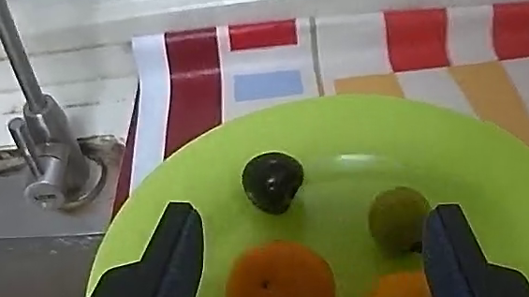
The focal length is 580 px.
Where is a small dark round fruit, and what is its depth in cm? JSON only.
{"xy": [274, 177], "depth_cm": 25.4}
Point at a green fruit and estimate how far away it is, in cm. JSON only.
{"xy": [394, 219], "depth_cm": 23.8}
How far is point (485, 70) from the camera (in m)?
0.35
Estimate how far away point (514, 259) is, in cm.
23.1
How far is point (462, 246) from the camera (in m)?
0.09
